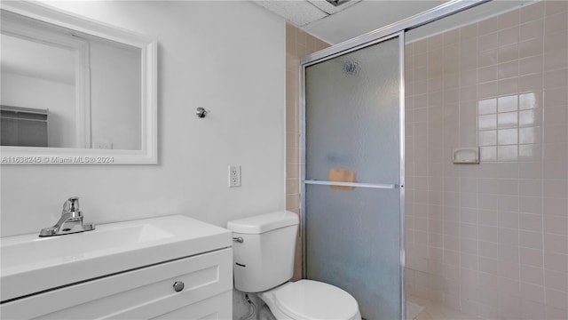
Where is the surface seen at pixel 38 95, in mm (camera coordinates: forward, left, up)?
(1053, 919, 241)

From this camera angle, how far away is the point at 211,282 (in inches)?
39.1

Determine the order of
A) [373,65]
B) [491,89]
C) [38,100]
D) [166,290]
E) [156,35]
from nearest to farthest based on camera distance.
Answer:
[166,290]
[38,100]
[156,35]
[373,65]
[491,89]

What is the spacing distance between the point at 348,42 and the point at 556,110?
1.38 m

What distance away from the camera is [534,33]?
185cm

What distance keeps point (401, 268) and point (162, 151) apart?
4.55 feet

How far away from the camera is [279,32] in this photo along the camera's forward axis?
194 cm

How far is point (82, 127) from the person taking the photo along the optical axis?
3.76 feet

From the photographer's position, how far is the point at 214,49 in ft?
5.16

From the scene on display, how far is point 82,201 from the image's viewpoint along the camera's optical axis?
114cm

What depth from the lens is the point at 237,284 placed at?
151 centimetres

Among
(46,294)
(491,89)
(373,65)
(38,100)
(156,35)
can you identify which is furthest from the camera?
(491,89)

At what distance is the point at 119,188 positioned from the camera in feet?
4.04

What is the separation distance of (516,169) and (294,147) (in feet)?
4.98

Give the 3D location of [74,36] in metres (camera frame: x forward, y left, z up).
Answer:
(1.14, 0.85, 0.50)

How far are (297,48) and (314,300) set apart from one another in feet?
5.47

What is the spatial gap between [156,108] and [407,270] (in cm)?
234

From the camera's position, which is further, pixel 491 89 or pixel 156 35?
pixel 491 89

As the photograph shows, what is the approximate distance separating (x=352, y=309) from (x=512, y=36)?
2.09 meters

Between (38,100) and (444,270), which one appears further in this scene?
(444,270)

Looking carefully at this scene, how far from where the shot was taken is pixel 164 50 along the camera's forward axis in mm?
1372

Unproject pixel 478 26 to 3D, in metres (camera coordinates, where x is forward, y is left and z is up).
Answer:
(2.08, -1.44, 0.99)

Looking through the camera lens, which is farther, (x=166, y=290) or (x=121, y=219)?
(x=121, y=219)
